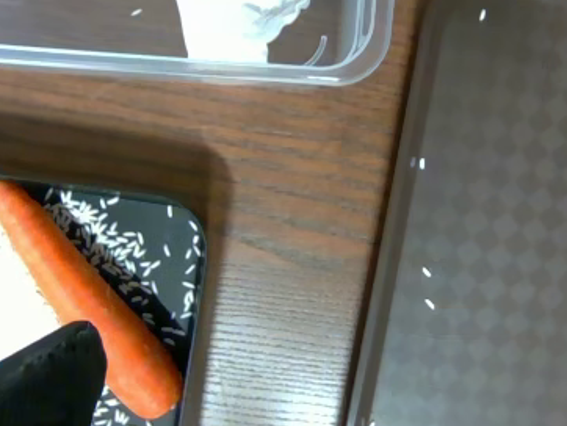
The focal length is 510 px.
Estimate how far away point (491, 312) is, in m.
0.29
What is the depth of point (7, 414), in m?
0.07
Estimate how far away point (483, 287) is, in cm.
28.5
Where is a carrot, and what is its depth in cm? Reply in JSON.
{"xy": [141, 378], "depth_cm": 24.6}
